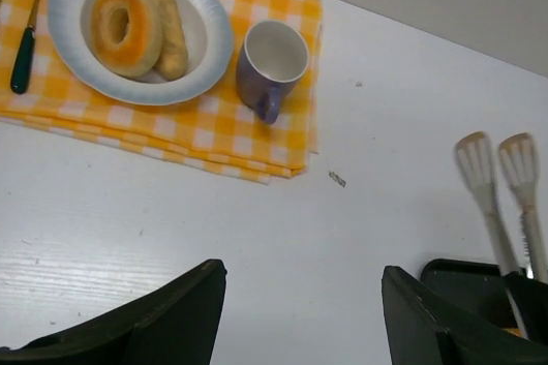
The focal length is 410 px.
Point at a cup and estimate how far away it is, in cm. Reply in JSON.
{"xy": [272, 61], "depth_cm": 52.3}
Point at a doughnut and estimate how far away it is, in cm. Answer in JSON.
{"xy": [125, 20], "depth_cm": 46.2}
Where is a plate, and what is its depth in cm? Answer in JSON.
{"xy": [206, 22], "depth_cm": 53.1}
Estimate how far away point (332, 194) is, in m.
0.597
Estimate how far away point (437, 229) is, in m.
0.659
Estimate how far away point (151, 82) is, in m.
0.503
